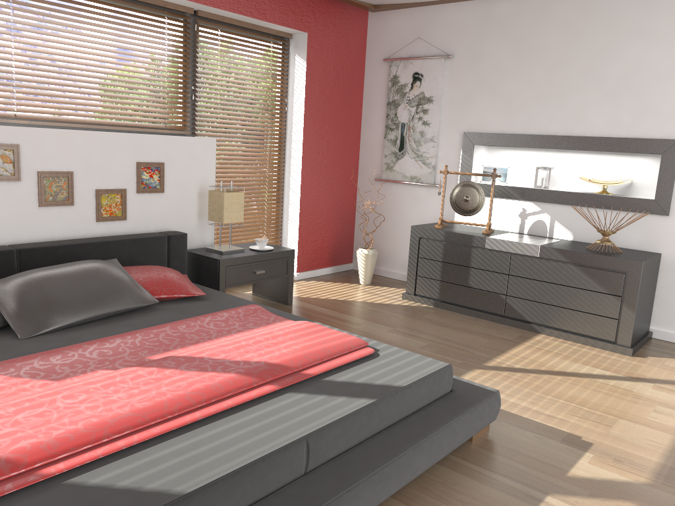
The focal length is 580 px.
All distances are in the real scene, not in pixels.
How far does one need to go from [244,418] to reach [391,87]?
4.03m

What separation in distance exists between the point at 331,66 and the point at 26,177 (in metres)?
2.79

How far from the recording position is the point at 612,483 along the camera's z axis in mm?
2220

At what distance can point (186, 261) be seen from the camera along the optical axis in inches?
155

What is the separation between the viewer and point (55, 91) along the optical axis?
3608 millimetres

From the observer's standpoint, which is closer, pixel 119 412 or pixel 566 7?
pixel 119 412

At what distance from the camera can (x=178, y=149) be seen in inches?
156

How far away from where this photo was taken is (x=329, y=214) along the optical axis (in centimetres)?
543

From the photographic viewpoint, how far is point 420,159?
204 inches

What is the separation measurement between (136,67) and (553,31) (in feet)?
9.86

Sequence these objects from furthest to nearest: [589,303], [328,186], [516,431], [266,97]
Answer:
[328,186]
[266,97]
[589,303]
[516,431]

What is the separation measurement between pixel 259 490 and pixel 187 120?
3210mm

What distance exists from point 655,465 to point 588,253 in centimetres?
171

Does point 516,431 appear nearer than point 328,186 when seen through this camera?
Yes

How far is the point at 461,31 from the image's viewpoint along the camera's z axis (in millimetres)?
4814

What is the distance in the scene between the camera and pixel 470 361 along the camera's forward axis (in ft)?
11.3

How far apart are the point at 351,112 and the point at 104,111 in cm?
234

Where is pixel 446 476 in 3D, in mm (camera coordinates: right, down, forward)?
(410, 841, 2198)

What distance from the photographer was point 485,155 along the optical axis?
16.5 feet

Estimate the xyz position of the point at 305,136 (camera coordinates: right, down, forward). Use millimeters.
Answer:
(-274, -1004, 5014)

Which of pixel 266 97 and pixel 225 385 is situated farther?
pixel 266 97

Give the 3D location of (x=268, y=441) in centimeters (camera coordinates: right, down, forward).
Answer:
(-21, 57, 176)

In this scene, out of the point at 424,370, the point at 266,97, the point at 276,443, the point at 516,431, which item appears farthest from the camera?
the point at 266,97
